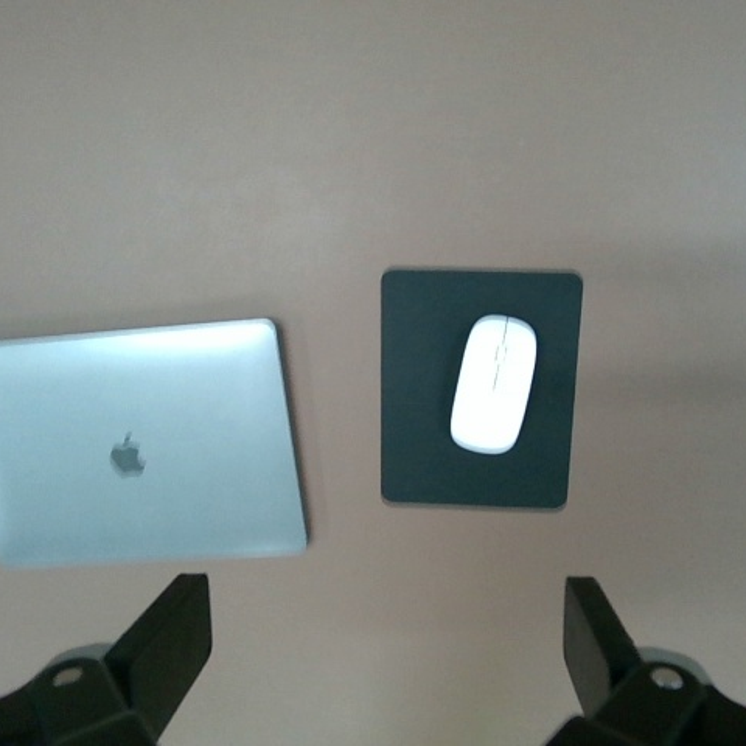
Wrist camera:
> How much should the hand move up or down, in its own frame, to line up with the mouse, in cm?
up: 5.8
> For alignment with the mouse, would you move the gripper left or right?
right
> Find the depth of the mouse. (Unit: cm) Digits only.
47.9
